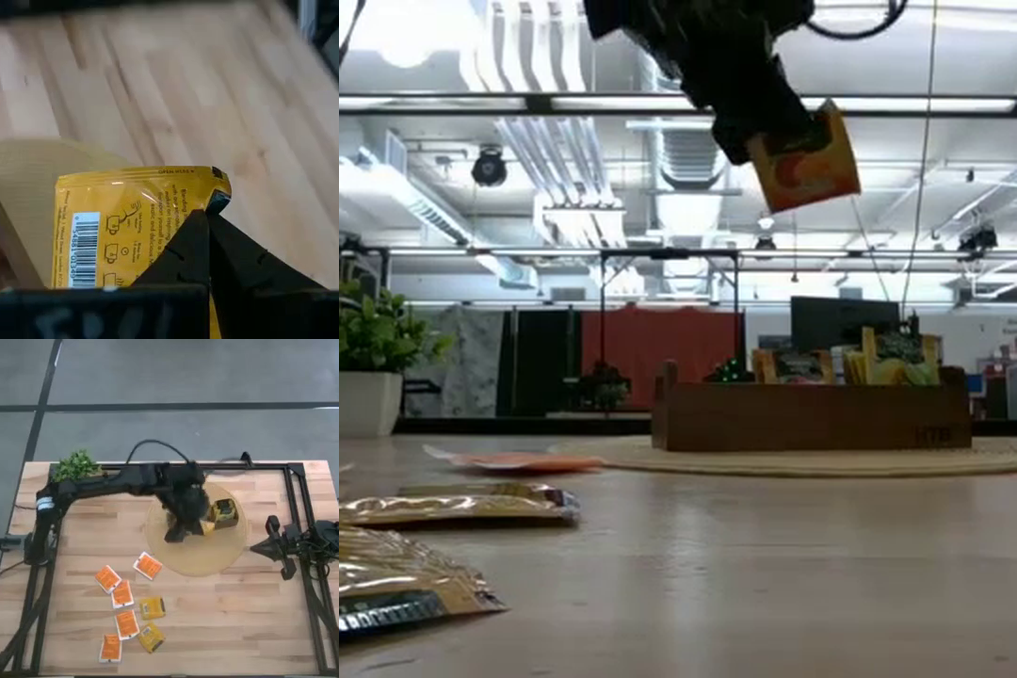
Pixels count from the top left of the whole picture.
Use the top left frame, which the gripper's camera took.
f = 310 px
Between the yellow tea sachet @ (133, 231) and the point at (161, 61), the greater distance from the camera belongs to the point at (161, 61).
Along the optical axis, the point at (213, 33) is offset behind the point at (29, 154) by 129 millimetres.
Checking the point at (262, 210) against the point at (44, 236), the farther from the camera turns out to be the point at (262, 210).
